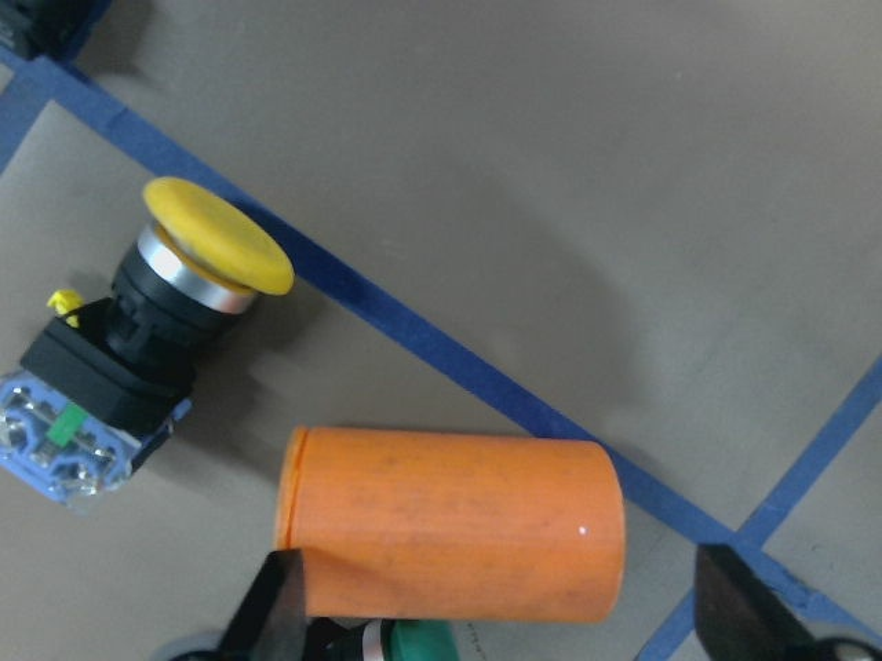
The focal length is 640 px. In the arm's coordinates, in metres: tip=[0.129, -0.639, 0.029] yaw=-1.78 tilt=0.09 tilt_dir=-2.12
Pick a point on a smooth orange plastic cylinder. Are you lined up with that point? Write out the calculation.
Smooth orange plastic cylinder: pixel (448, 523)
Where the gripper would land: (494, 562)
Offset right in the image: about -0.012 m
Offset up in the image: about 0.016 m
Image right, in the arm's axes = (cos(yaw), sin(yaw)) = (cos(-1.78), sin(-1.78)) = (-0.208, -0.978)
Image up, in the arm's axes = (-sin(yaw), cos(yaw)) = (0.978, -0.208)
Move = offset right * image right + offset up * image up = -0.012 * (-0.208, -0.978) + 0.016 * (0.978, -0.208) = (0.018, 0.008) m
New position = tip + move = (0.129, -0.639) + (0.018, 0.008) = (0.147, -0.631) m
Distance to move = sqrt(0.018^2 + 0.008^2) = 0.01970 m
Lined up (within 0.02 m)? 0.01970 < 0.02, so yes
